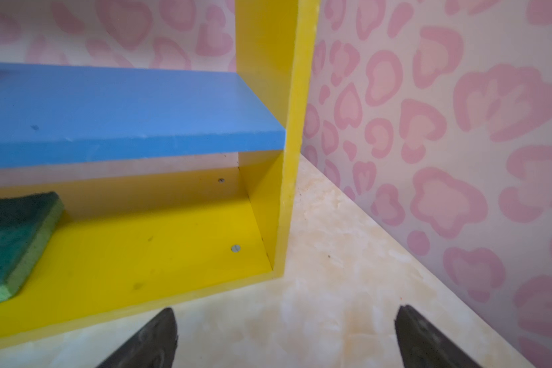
How much do the fingers need to go left or right to get in line with the blue board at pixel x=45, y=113? No need to be exact. Reply in plain English. -> The arm's lateral step to align the jaws with the blue board is 0.14 m to the left.
How far ahead, along the approach direction, is the blue board from the gripper fingers? No need to be exact. Reply in plain English. -> Depth-wise, along the approach, the blue board lies in front of the fingers by 0.07 m.
From the gripper's perspective, how far above or below its aim is the blue board? No need to be exact. Reply in plain English. -> The TCP, moving up or down in the tool frame to center on the blue board, needs to go 0.07 m up.
